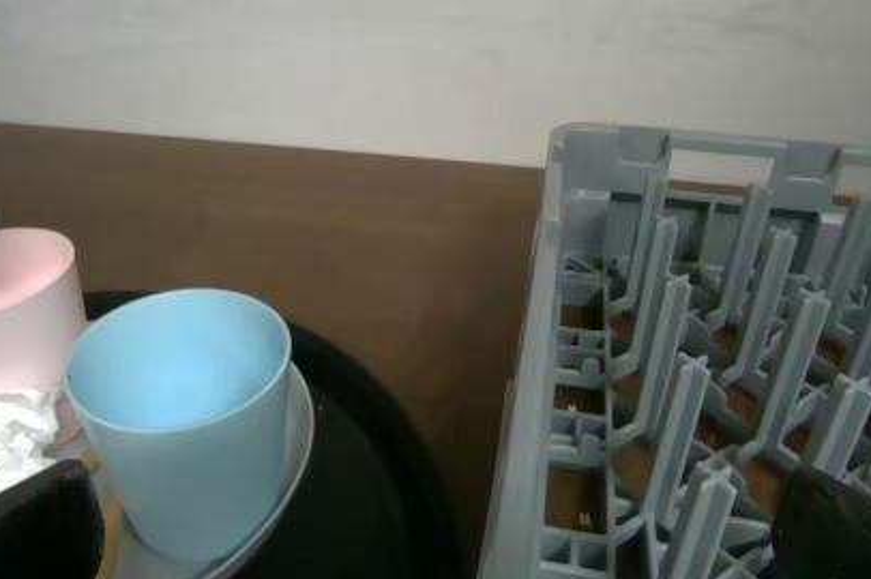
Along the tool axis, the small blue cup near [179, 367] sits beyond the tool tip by 16.0 centimeters.
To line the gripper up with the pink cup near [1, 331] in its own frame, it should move 16.5 centimeters left and 7.0 centimeters down.
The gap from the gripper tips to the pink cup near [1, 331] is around 23.8 centimeters.
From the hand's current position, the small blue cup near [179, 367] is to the left.
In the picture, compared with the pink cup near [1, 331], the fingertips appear lower.
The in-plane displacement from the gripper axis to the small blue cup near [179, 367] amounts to 10.0 centimeters left and 8.9 centimeters down.
